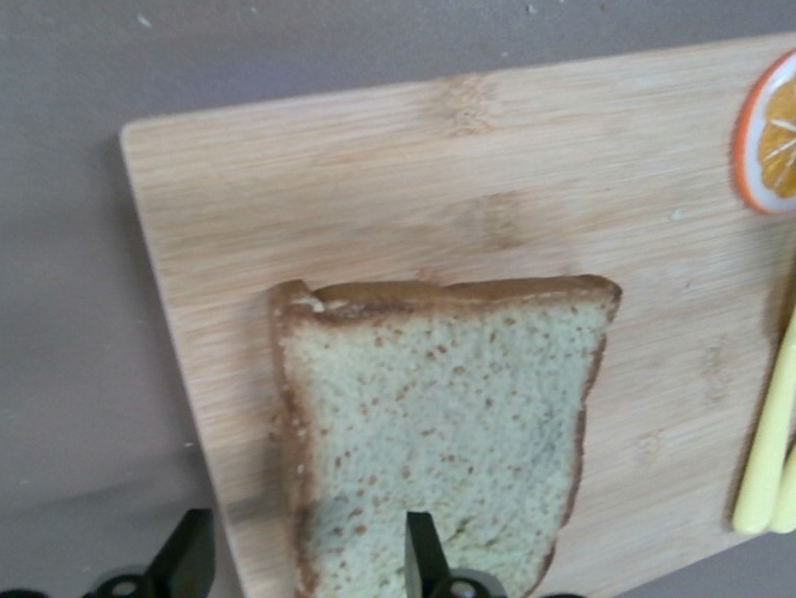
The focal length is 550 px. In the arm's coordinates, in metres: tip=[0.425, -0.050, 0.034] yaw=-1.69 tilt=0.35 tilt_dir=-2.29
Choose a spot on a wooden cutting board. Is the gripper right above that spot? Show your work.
Wooden cutting board: pixel (486, 185)
Where the gripper would land: (303, 516)
Gap right in the picture: about 0.067 m
Gap up in the picture: about 0.101 m
Picture right, in the arm's axes = (cos(yaw), sin(yaw)) = (cos(-1.69), sin(-1.69)) = (-0.119, -0.993)
Picture up, in the arm's axes = (-sin(yaw), cos(yaw)) = (0.993, -0.119)
Move = gap right * picture right + gap up * picture up = 0.067 * (-0.119, -0.993) + 0.101 * (0.993, -0.119) = (0.092, -0.079) m
Goal = tip + move = (0.425, -0.050) + (0.092, -0.079) = (0.517, -0.129) m
Distance to move = sqrt(0.092^2 + (-0.079)^2) = 0.121 m
Lined up (within 0.02 m)? 0.121 >= 0.02, so no
